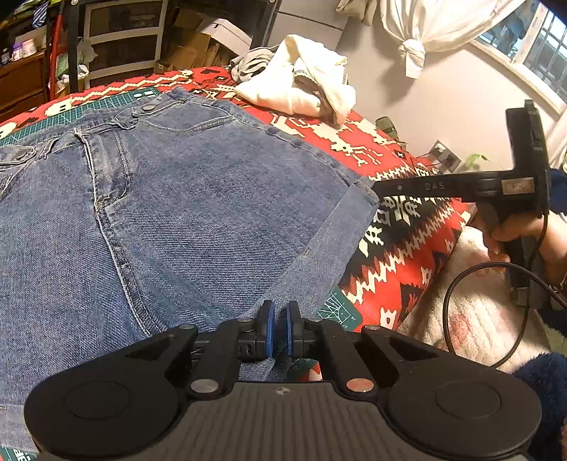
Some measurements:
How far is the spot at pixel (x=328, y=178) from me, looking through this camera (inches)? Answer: The depth of the spot at pixel (x=328, y=178) is 10.9 in.
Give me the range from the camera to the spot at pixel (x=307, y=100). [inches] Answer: Looking through the camera, the spot at pixel (x=307, y=100) is about 13.8 in away.
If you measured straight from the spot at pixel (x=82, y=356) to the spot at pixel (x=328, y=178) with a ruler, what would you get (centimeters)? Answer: Measured in 3D, the distance from the spot at pixel (x=82, y=356) to the spot at pixel (x=328, y=178) is 27.5 cm.
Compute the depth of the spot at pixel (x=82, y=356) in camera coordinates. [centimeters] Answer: From where the picture was taken, the spot at pixel (x=82, y=356) is about 11.5 cm away.
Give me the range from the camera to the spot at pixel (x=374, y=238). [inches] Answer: The camera sees the spot at pixel (x=374, y=238) at a depth of 10.1 in.
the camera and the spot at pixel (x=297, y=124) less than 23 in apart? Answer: Yep.
